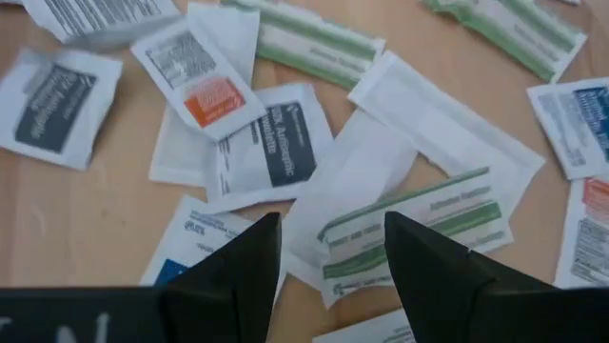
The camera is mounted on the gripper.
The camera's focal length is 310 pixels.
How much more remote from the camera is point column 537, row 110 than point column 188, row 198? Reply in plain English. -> Roughly 2.7 cm.
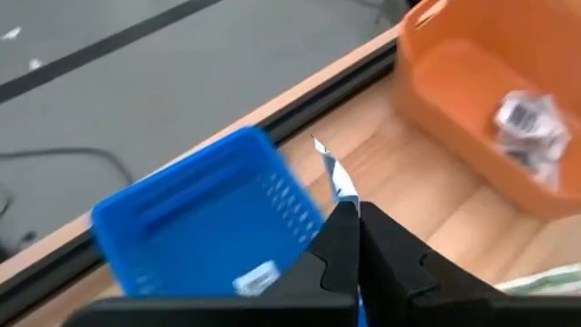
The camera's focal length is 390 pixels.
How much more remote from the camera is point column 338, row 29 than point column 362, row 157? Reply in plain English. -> Roughly 119.1 cm.
